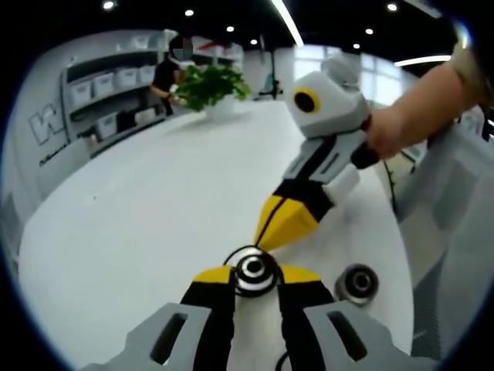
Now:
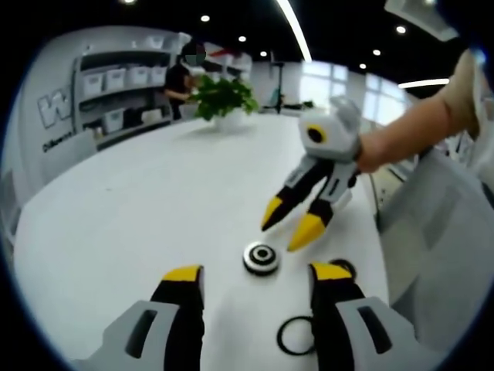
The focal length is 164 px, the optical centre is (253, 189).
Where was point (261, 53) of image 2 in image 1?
[251, 42]
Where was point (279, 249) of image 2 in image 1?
[278, 256]
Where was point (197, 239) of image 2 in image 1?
[179, 248]
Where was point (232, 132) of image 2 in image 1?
[225, 121]
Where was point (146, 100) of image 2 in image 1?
[138, 101]
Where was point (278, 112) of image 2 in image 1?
[274, 98]
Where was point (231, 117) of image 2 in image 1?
[223, 105]
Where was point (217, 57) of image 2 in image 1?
[206, 50]
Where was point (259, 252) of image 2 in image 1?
[250, 265]
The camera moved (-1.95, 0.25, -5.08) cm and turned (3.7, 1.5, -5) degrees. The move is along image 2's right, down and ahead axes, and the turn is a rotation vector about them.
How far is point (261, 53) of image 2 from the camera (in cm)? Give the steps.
Match in image 1: (251, 42)
Lens distortion: too large to triangulate
Depth ~ 373.2 cm
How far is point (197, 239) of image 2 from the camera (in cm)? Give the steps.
Match in image 1: (179, 248)
Lens distortion: too large to triangulate
Depth ~ 21.0 cm
